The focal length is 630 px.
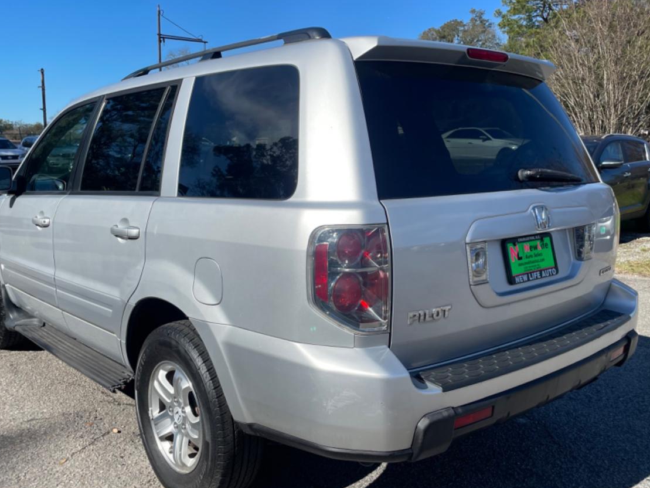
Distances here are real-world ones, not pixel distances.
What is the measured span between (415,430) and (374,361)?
29 cm

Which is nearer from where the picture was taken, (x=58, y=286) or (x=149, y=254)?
(x=149, y=254)

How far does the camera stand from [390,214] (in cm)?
222

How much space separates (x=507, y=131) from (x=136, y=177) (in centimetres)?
183

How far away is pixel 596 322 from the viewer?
9.71 feet

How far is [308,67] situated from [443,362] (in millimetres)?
1255

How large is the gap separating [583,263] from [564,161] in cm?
53

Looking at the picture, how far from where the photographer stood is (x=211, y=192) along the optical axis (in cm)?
270

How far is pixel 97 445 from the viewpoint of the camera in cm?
343

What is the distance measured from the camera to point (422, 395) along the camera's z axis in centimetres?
216

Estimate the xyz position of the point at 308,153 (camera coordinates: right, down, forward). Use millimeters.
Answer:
(-62, -336, 2354)

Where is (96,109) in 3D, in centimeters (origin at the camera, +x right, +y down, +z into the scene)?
(-136, -80, 374)

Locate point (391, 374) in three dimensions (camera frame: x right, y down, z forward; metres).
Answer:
(0.23, 0.44, 2.13)

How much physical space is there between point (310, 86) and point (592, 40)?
1952 centimetres

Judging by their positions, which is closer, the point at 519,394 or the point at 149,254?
the point at 519,394

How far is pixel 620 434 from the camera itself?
11.6 ft

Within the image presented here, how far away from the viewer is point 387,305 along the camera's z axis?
2195 mm

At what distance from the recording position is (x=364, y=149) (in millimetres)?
2305

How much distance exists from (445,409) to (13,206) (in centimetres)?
349

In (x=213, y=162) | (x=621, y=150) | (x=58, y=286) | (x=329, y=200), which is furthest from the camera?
(x=621, y=150)

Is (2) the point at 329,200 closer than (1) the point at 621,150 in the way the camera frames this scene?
Yes

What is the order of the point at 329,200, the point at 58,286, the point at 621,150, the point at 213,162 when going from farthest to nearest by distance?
the point at 621,150
the point at 58,286
the point at 213,162
the point at 329,200

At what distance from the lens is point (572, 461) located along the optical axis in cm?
325
